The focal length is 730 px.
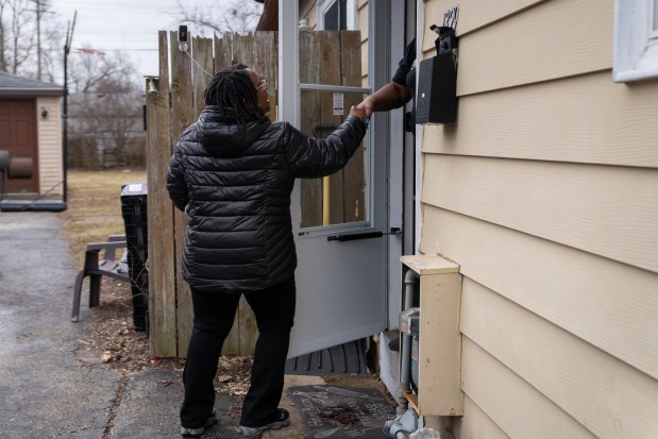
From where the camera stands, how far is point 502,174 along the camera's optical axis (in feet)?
8.28

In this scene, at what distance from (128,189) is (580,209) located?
4066mm

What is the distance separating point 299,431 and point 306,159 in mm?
1417

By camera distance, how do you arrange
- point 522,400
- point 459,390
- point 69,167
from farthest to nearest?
point 69,167
point 459,390
point 522,400

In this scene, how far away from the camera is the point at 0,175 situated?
683 inches

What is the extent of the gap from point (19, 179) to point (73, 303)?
40.9 ft

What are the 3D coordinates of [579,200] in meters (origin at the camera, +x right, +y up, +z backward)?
(0.69, 0.05, -2.02)

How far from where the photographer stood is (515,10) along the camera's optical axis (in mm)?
2395

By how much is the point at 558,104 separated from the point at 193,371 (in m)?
2.37

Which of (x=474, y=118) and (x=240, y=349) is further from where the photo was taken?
(x=240, y=349)

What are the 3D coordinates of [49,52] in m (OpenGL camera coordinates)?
(-14.17, 8.46, -37.25)

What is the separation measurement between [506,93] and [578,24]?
48 centimetres

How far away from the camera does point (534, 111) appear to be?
228cm

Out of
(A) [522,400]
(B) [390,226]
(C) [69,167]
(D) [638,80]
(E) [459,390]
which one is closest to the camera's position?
(D) [638,80]

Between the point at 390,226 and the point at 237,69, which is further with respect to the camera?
the point at 390,226

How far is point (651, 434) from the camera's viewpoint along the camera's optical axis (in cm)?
170

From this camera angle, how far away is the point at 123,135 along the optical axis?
28062mm

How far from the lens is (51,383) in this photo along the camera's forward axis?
15.3 feet

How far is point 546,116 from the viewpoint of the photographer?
2199mm

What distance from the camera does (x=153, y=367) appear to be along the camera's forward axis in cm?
495

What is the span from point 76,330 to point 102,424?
2.00 m

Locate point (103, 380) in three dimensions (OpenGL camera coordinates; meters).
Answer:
(-1.45, -1.03, -4.73)

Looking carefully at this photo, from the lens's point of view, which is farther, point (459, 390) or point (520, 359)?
point (459, 390)
